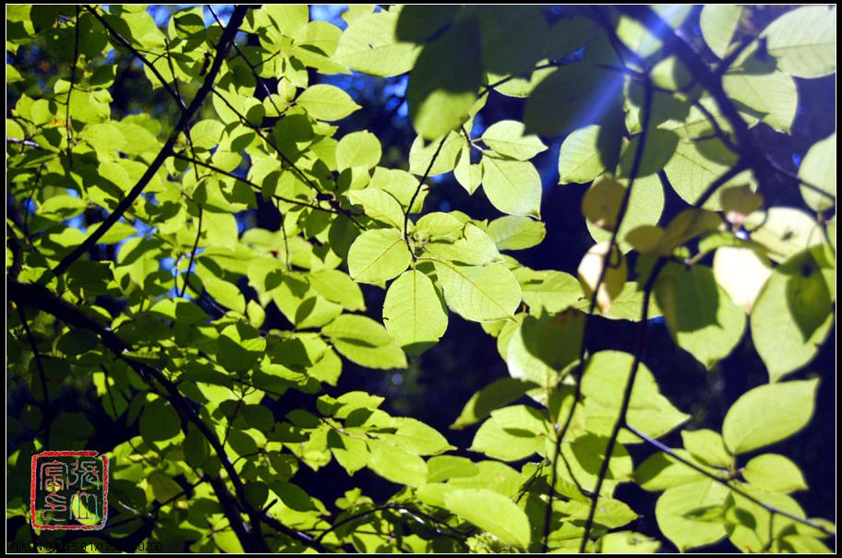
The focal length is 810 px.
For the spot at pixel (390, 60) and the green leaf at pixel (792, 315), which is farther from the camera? spot at pixel (390, 60)
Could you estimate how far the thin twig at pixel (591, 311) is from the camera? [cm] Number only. 49.6
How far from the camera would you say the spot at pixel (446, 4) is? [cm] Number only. 51.1
